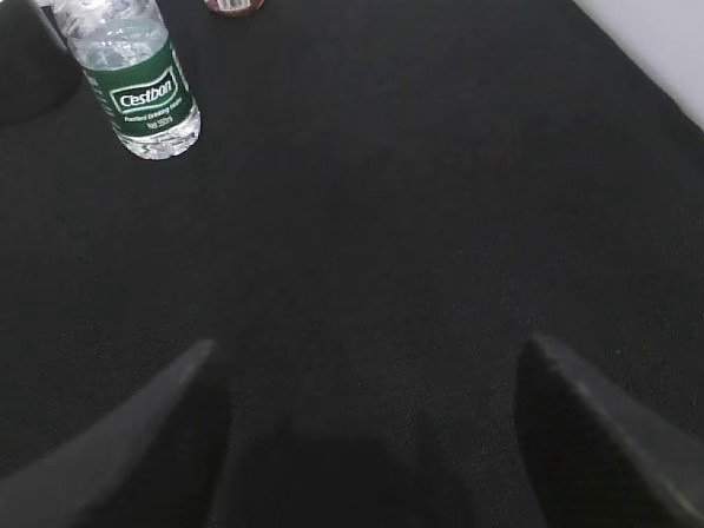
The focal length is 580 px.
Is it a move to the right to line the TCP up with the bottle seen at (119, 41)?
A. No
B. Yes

A

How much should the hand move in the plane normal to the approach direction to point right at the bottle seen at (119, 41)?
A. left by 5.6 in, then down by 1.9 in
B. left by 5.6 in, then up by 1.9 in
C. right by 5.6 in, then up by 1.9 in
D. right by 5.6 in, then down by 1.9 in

B

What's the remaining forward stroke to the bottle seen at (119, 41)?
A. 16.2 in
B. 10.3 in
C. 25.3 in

B

